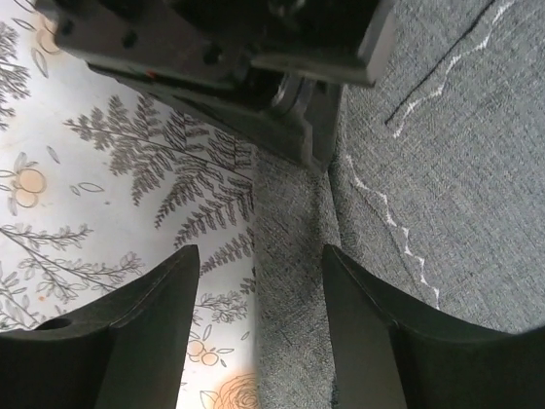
In the real scene, the point at [483, 219] and the point at [217, 372] are separated by 153 mm, point to point.
From the look of it, the point at [8, 97] is 134 mm from the camera.
In the real scene, the point at [8, 97] and the point at [223, 183] are separated by 84 mm, point to point.
The camera depth at the point at [483, 219] is 187 mm.
The point at [494, 131] has a depth from the camera of 172 mm.
